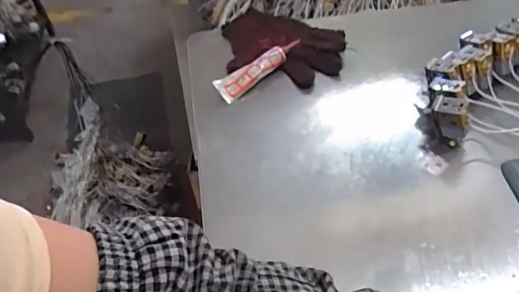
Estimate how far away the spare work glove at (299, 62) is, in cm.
67.4
